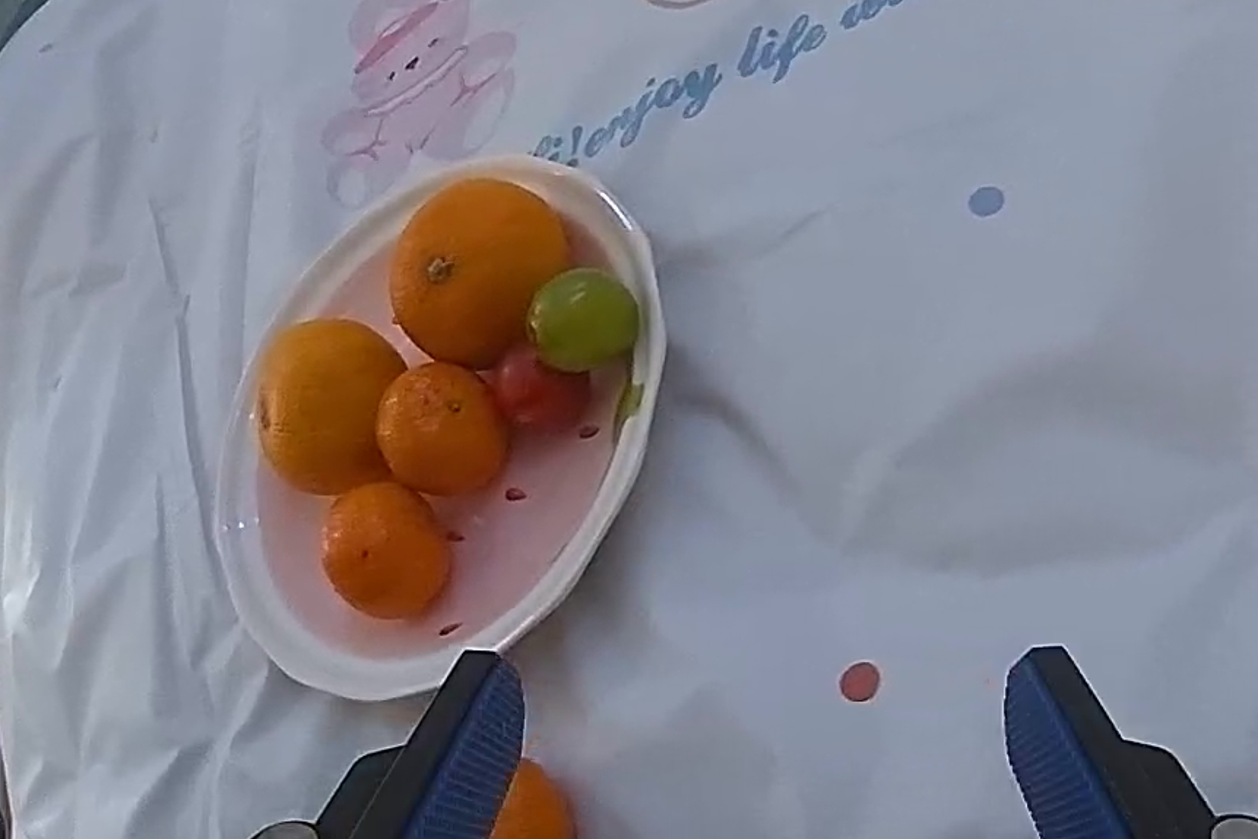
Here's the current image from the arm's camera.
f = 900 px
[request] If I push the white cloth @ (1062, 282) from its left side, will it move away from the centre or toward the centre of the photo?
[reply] Away from the centre.
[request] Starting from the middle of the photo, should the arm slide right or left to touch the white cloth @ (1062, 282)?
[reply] Right.
